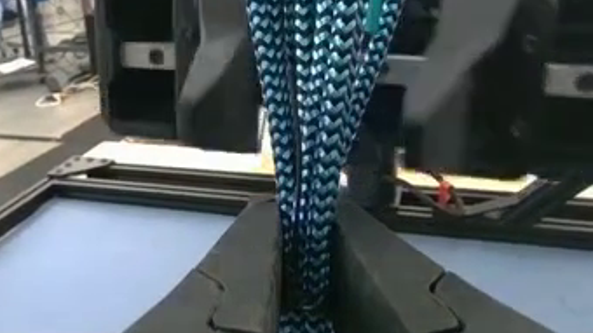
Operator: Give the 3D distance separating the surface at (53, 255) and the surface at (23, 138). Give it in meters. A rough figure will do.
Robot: approx. 3.19 metres
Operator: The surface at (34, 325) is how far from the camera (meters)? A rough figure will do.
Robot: approx. 0.48 metres
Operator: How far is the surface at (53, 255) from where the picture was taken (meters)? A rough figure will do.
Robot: approx. 0.58 metres
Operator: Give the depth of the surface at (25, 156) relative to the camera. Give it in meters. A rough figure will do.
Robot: approx. 3.15 metres
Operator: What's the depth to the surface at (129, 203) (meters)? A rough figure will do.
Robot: approx. 0.69 metres
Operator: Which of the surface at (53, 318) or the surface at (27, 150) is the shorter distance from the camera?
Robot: the surface at (53, 318)
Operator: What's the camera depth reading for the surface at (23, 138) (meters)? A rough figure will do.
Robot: approx. 3.40 metres
